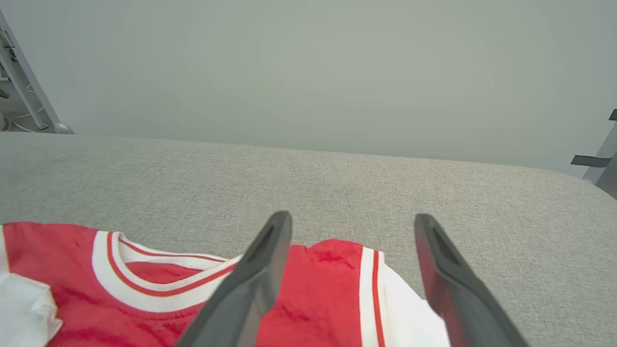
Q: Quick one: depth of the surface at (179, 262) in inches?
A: 9.7
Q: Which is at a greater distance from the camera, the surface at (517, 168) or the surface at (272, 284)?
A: surface at (517, 168)
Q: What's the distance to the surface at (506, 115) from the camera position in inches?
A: 20.1
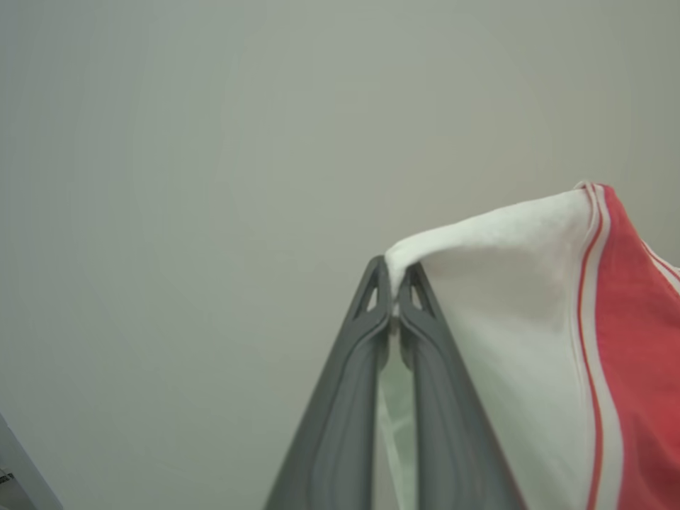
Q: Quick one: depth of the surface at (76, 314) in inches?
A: 14.4
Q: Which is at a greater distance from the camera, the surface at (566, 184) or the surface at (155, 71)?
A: surface at (155, 71)
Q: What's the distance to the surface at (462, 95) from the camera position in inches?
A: 12.8
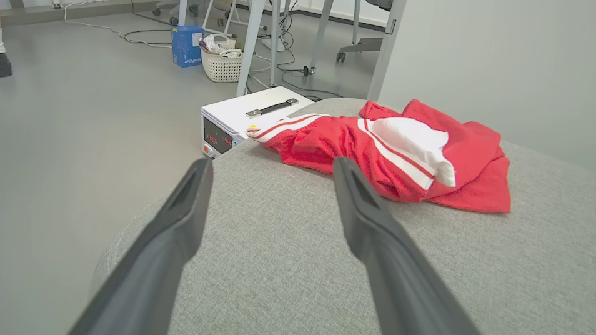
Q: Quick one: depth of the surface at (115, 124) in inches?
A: 41.2
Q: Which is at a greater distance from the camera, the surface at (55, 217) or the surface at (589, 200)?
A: surface at (55, 217)
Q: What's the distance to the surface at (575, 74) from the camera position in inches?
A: 22.9
